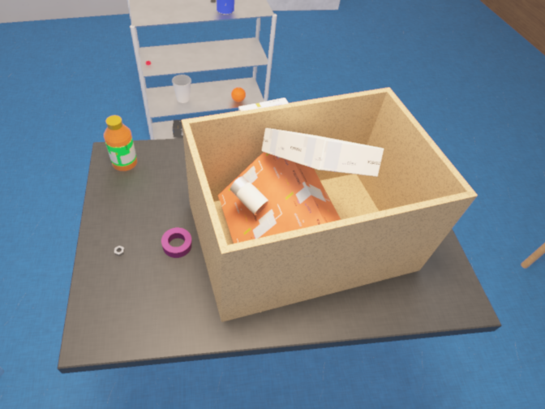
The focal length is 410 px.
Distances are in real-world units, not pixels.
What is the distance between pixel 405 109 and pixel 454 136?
1.844 m

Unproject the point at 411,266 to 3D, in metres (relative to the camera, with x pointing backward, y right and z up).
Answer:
(-0.760, 0.248, -0.111)

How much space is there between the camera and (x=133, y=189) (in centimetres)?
83.9

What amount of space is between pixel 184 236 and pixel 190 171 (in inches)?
5.37

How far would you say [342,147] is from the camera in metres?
0.556

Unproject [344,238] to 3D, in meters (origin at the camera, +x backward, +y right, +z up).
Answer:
(-0.588, 0.100, -0.047)

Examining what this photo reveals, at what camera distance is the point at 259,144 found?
0.750 m

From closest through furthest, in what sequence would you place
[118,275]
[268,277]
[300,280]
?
[268,277] → [300,280] → [118,275]

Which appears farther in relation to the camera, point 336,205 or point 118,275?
point 336,205

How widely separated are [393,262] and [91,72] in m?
2.364

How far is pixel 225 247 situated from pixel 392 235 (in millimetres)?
263

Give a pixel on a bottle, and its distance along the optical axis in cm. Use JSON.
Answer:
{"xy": [120, 144], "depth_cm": 81.0}

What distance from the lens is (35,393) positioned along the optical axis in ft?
4.416

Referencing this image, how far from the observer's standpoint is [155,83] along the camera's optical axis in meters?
2.446

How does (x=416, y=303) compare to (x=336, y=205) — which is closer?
(x=416, y=303)

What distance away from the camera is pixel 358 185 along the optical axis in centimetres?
90.3

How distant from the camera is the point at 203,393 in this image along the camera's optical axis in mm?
1411

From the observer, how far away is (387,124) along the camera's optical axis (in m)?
0.775

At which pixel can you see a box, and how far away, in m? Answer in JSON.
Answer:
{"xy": [323, 152], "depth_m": 0.546}

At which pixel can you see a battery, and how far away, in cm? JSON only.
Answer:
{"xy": [249, 195], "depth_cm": 67.7}
